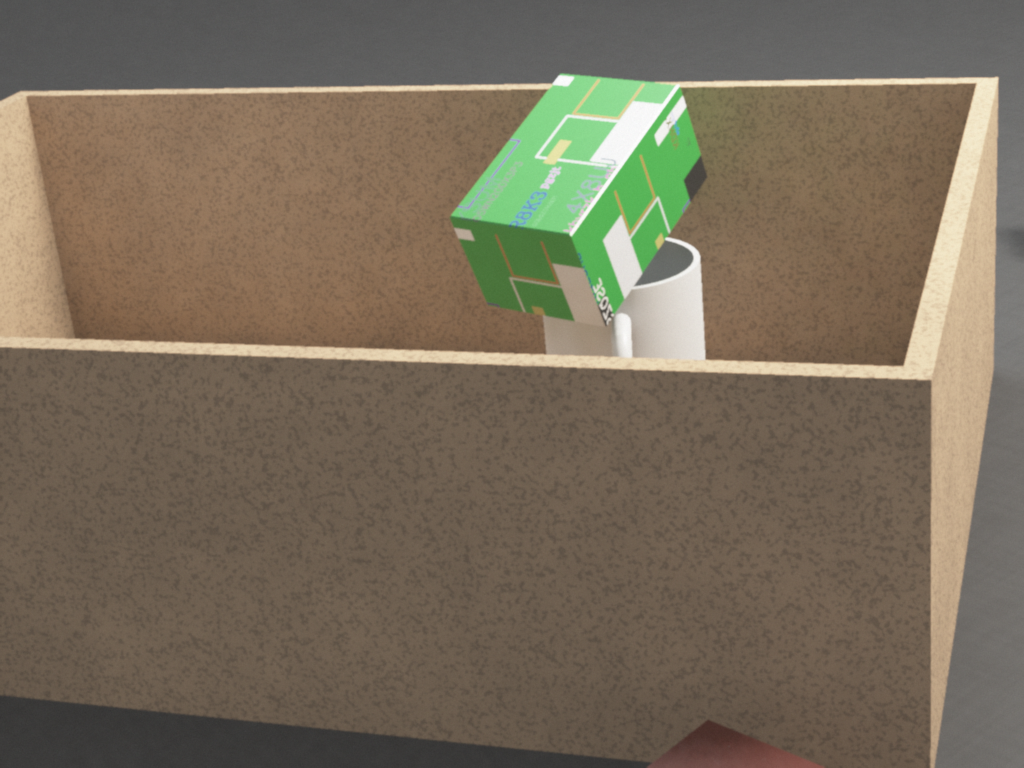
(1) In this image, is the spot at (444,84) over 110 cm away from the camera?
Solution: yes
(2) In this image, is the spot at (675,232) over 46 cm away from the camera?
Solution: yes
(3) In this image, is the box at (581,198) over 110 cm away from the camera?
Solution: no
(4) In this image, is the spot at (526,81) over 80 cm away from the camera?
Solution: yes
